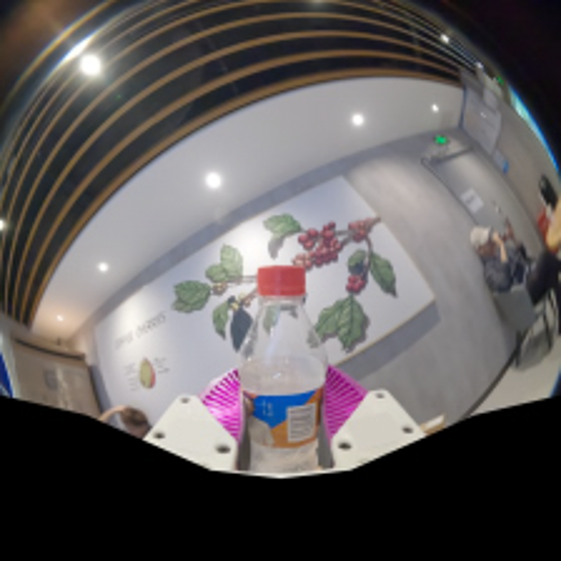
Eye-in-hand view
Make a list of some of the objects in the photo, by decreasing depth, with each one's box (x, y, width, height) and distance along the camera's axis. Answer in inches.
coffee plant wall mural: [95, 178, 338, 235]; 59.4 in
round ceiling light: [205, 173, 18, 15]; 59.2 in

